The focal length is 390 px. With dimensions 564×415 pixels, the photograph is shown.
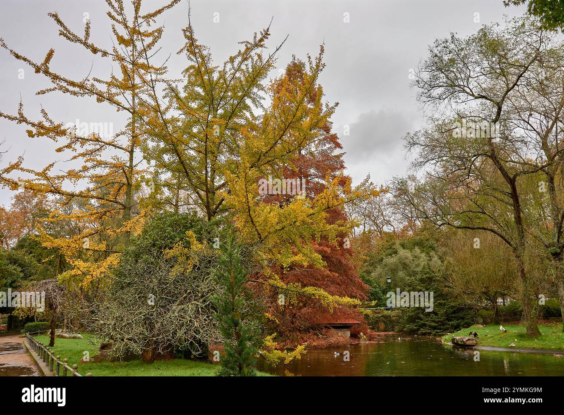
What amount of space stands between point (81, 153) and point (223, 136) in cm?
505

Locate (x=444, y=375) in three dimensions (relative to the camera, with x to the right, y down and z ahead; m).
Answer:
(4.77, 4.93, 11.49)

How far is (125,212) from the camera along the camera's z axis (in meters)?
13.6

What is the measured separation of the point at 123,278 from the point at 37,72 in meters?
5.44

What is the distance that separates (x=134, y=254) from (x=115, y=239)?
7588 mm

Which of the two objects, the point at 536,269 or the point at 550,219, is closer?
the point at 536,269

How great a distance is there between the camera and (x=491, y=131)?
1769 centimetres

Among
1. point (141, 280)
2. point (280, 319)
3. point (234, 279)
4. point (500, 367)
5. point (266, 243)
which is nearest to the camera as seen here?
point (234, 279)

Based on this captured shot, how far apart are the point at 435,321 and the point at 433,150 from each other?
1348 cm

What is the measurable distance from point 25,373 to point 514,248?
19637mm

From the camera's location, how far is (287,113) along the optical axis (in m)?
8.48

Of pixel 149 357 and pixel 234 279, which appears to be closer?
pixel 234 279

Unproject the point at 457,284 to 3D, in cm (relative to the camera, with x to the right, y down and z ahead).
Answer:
(1054, 462, 2347)

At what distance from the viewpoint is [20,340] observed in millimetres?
21906

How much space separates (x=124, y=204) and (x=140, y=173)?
8.36ft

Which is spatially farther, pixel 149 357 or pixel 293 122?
pixel 149 357

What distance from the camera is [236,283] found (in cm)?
557

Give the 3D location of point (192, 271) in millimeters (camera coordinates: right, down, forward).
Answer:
(-2282, 1641, 9953)

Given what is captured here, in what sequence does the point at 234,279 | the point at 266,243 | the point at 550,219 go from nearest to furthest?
1. the point at 234,279
2. the point at 266,243
3. the point at 550,219

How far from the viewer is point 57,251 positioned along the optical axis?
670 inches

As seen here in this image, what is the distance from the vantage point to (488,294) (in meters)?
24.7

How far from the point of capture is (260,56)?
30.7 ft

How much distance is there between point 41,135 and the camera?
9.59m
